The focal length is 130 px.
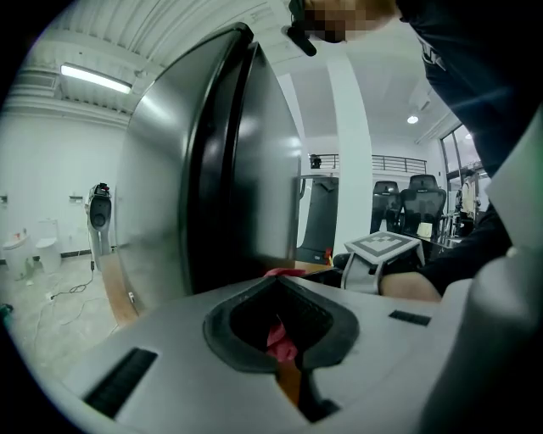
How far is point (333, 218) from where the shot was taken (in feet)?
3.95

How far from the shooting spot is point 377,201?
1460 mm

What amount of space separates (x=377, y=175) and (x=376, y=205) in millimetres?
5344

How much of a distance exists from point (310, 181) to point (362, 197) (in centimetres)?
65.8

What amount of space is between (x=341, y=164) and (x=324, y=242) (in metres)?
0.79

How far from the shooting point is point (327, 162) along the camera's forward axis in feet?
20.52

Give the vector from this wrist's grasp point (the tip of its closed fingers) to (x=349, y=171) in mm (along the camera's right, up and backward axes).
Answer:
(491, 334, -648)

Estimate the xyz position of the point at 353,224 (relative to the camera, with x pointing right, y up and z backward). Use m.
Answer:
(0.530, -0.070, -0.775)

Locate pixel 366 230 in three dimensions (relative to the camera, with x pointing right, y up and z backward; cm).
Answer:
(61.0, -11.4, -73.9)

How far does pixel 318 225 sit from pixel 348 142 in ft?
2.66

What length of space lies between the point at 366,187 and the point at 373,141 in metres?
6.75

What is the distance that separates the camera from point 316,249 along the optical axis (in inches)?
49.90

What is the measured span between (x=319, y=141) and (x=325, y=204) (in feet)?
20.98

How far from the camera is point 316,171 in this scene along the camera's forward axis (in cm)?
623.0

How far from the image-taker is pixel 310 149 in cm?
632.5

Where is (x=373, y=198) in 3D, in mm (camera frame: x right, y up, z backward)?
(1361, 205, -1486)

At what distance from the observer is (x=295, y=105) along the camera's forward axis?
2.44 metres

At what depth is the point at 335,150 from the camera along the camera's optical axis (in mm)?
5803

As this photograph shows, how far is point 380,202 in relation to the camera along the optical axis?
144.3 centimetres
